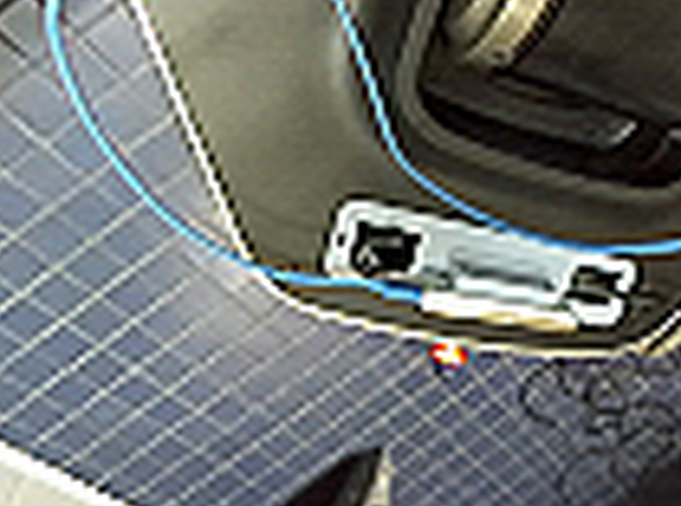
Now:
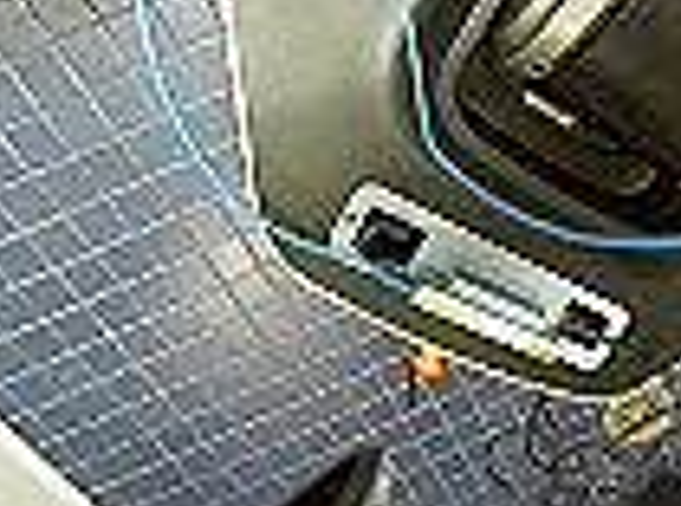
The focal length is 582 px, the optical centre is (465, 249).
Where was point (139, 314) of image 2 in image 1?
[157, 343]
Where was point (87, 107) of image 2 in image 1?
[47, 156]
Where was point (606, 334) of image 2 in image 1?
[617, 288]
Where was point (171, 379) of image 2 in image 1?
[205, 396]
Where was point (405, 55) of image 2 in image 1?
[356, 67]
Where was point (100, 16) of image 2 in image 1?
[31, 61]
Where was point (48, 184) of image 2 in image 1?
[32, 241]
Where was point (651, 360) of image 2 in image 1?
[665, 301]
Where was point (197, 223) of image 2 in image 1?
[191, 246]
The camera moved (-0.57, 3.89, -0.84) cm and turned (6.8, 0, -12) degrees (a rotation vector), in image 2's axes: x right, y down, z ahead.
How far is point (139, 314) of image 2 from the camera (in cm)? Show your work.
Match in image 1: (157, 343)
Lens distortion: small
With the camera's turn undone = (157, 343) rotated by (-6.8, 0, 12) degrees = (131, 347)
Parallax in y = 347 - 314 = 33 px
Pixels from centre = 347 - 249 = 98 px
Depth = (focal length · move down - pixels from centre · move ahead) / parallax = (582 · 3.89 - 98 · (-0.84)) / 33 = (2263.98 - (-82.32)) / 33 = 2346.3 / 33 = 71.1 cm
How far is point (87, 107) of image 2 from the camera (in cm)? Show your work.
Match in image 1: (47, 156)
Lens distortion: small
With the camera's turn undone = (47, 156) rotated by (-6.8, 0, 12) degrees = (76, 143)
Parallax in y = 143 - 107 = 36 px
Pixels from centre = 143 - 249 = -106 px
Depth = (focal length · move down - pixels from centre · move ahead) / parallax = (582 · 3.89 - (-106) · (-0.84)) / 36 = (2263.98 - 89.04) / 36 = 2174.94 / 36 = 60.4 cm
